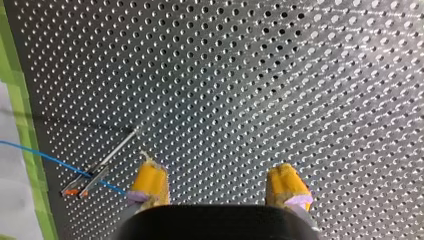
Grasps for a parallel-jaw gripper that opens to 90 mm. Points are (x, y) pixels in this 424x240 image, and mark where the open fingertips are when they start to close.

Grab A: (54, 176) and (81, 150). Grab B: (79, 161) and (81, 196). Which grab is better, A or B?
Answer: B

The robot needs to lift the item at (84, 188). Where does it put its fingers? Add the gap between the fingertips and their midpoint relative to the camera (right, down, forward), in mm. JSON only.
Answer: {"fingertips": [[63, 169], [106, 193]], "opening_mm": 62, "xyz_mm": [-166, 69, 391]}

